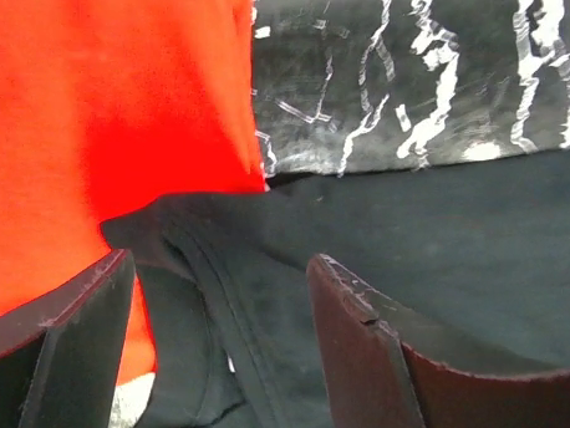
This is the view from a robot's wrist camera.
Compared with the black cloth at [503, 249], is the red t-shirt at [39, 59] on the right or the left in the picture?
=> left
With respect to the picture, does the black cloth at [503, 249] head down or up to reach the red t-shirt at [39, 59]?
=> up
